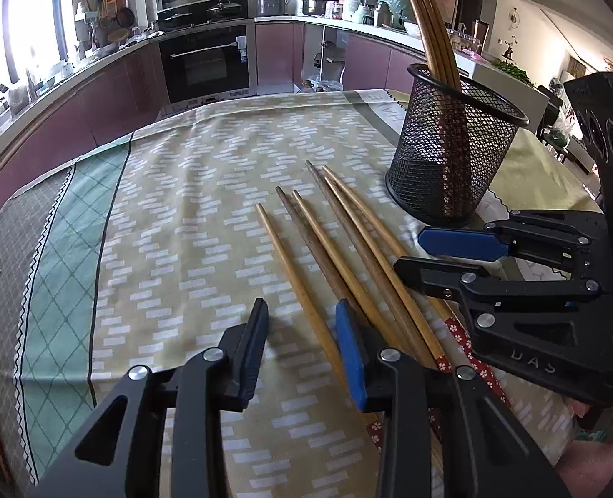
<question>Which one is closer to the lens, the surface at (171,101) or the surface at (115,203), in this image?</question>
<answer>That's the surface at (115,203).</answer>
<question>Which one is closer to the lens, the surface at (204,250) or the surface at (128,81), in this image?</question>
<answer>That's the surface at (204,250).</answer>
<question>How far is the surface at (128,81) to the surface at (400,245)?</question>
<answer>My estimate is 1.885 m.</answer>
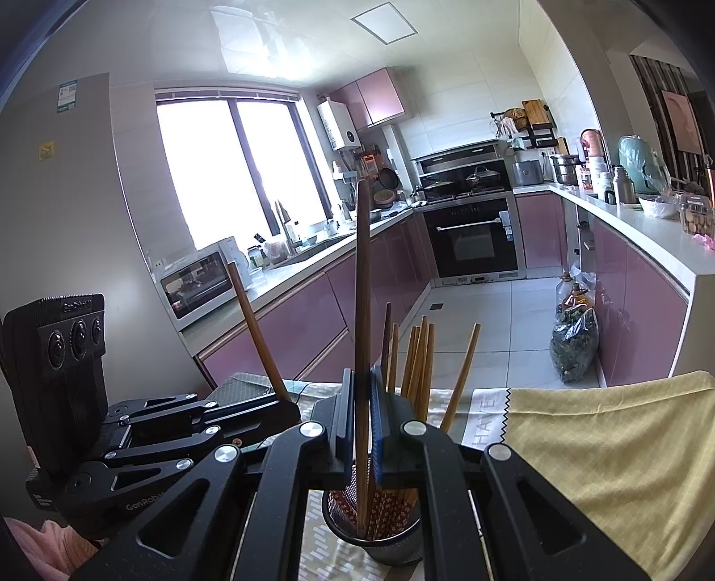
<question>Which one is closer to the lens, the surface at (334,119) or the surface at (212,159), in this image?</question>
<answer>That's the surface at (212,159).</answer>
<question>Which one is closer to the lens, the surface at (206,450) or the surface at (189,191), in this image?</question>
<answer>That's the surface at (206,450).</answer>
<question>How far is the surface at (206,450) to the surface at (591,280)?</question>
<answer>My estimate is 1.721 m.</answer>
